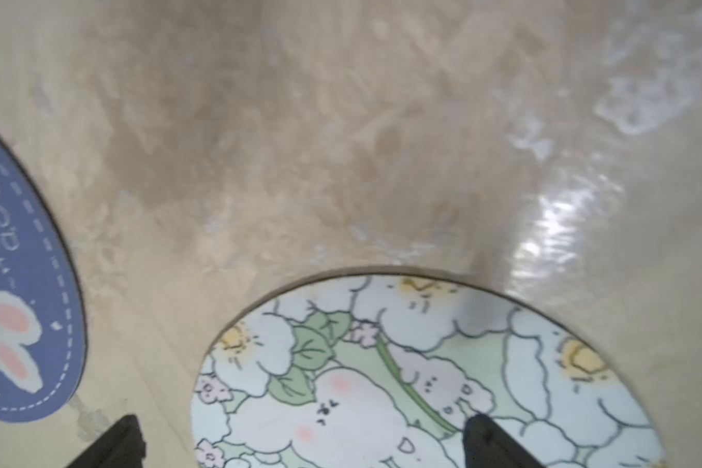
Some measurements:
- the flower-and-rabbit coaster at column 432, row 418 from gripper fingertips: 62 millimeters
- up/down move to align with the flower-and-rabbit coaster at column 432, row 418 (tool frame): down by 28 millimeters
